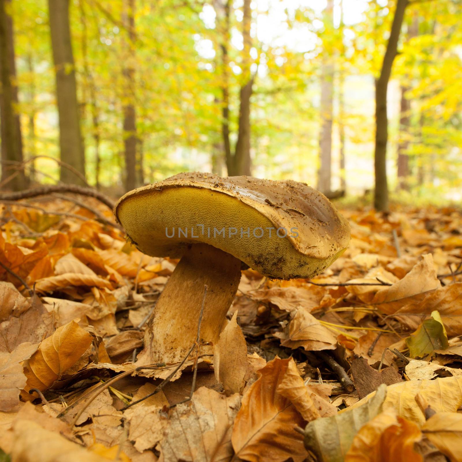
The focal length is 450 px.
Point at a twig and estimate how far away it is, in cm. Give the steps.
Location: (181, 363)
Edges: (124, 410), (207, 287)
Size in pixels = √((207 - 124)² + (410 - 287)²) = 148 px
Physical size ≈ 7.2 cm
Distance from the camera = focal length · physical size / size in pixels = 450 · 7.2 / 148 = 21.9 cm
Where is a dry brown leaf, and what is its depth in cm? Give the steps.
Location: (231, 357)
Edges: (231, 392), (234, 311)
Size in pixels = √((234 - 231)² + (392 - 311)²) = 81 px
Physical size ≈ 4.1 cm
Distance from the camera = focal length · physical size / size in pixels = 450 · 4.1 / 81 = 22.8 cm
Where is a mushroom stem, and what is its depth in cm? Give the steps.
Location: (188, 304)
Edges: (152, 362), (225, 253)
Size in pixels = √((225 - 152)² + (362 - 253)²) = 131 px
Physical size ≈ 8.0 cm
Distance from the camera = focal length · physical size / size in pixels = 450 · 8.0 / 131 = 27.5 cm
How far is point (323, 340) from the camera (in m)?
0.268
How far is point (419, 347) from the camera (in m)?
0.258
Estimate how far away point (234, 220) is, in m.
0.210
